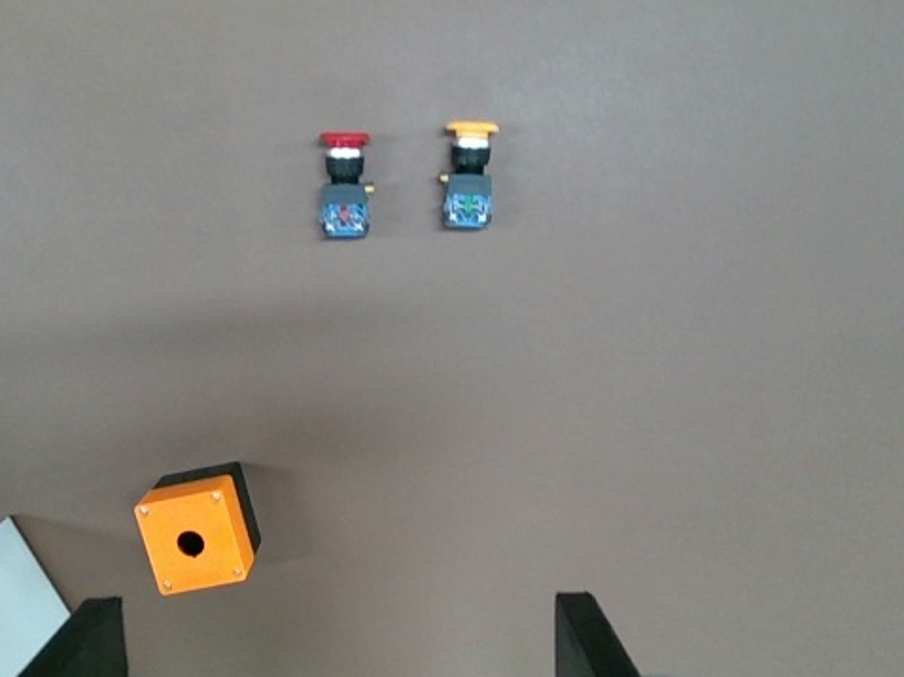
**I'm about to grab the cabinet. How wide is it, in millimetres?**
Approx. 87 mm

